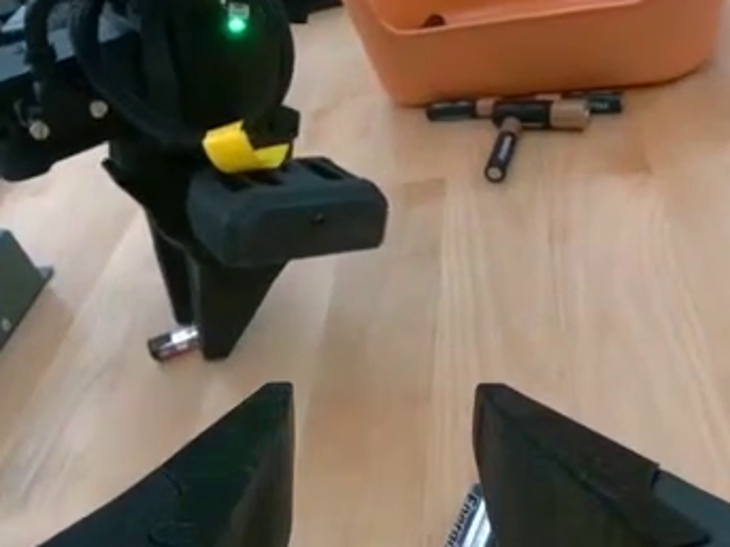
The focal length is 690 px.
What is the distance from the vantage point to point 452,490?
0.227 m

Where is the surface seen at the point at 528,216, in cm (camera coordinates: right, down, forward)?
(7.5, -2.6, 32.2)

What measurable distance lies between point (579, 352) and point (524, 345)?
0.020 meters

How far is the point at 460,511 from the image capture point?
221mm

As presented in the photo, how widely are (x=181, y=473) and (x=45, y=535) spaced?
226mm

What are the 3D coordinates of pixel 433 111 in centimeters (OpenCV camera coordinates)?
(3.9, -9.3, 40.3)

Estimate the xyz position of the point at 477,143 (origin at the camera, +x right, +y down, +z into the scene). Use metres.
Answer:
(0.061, -0.071, 0.381)

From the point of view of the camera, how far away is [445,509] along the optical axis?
223 millimetres

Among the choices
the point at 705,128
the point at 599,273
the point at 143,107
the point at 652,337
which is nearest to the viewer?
the point at 143,107

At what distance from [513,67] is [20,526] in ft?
1.057

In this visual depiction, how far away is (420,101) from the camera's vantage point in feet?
1.354

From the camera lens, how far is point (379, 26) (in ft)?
1.243

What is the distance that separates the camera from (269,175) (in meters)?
0.236

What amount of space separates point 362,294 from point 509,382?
0.085 metres

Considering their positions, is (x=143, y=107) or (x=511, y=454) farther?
(x=143, y=107)

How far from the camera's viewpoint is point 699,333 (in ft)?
0.818

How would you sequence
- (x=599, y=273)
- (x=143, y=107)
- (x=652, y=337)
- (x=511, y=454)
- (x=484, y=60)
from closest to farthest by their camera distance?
(x=511, y=454) → (x=143, y=107) → (x=652, y=337) → (x=599, y=273) → (x=484, y=60)

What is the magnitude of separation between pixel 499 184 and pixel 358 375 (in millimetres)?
130

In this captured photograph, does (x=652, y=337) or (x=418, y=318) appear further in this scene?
(x=418, y=318)

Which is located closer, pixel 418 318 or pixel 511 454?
pixel 511 454

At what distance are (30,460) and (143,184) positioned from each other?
135mm

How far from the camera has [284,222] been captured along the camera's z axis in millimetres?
206

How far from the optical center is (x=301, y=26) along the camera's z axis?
594 mm
